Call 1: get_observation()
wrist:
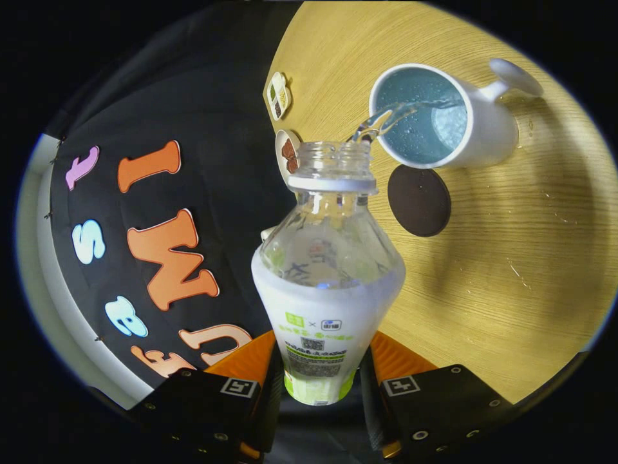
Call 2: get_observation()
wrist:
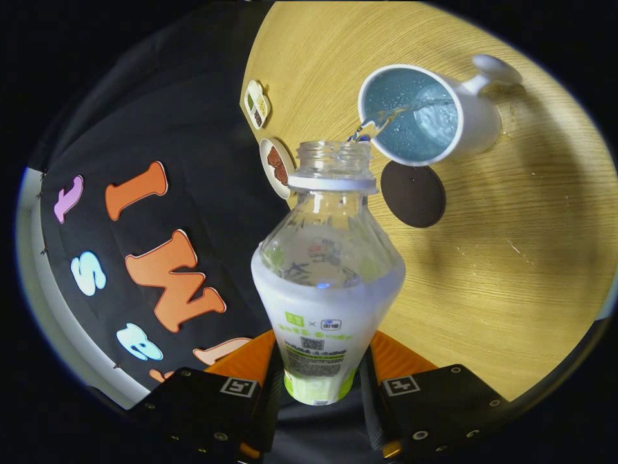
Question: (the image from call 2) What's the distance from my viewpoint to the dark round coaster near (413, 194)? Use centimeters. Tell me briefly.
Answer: Roughly 25.6 cm.

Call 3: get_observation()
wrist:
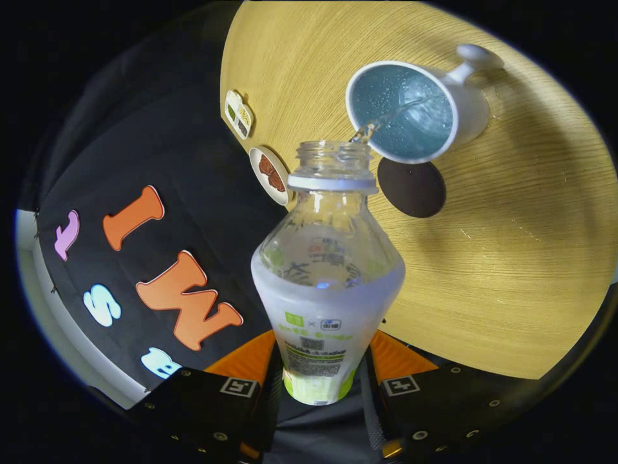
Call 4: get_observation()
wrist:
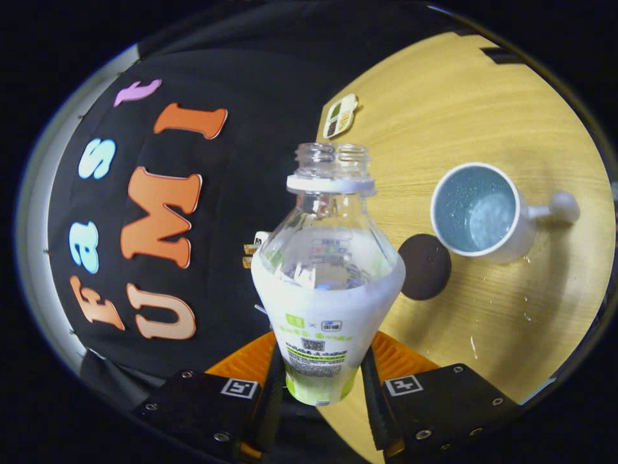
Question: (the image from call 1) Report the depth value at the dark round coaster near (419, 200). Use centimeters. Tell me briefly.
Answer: Approximately 24.6 cm.

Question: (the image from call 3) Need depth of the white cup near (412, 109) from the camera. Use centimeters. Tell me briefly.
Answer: About 16.5 cm.

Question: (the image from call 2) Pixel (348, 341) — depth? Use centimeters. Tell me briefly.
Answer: Approximately 7.7 cm.

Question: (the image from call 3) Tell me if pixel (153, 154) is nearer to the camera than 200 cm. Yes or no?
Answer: yes

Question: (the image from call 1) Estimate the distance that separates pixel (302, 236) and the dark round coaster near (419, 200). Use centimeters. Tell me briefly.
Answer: 22.7 cm

